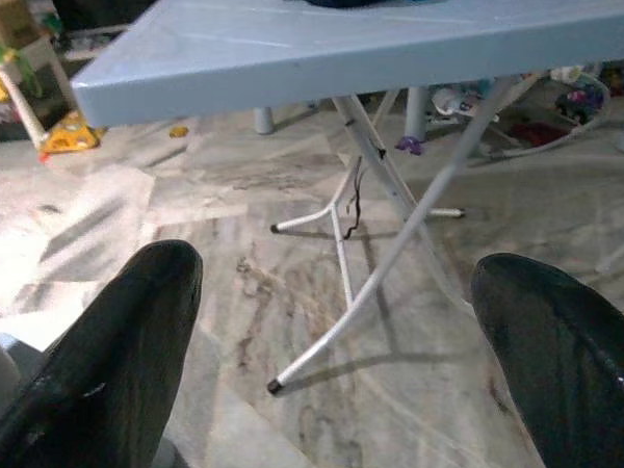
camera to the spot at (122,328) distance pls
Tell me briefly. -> It's 6.5 cm away.
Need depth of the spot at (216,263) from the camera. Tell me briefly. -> Looks like 121.4 cm.
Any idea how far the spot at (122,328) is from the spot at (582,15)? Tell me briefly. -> Around 45.0 cm, point to point.
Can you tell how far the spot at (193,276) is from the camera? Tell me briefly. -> The camera is 9.5 cm from the spot at (193,276).
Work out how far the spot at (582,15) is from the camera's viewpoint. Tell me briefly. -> About 36.7 cm.
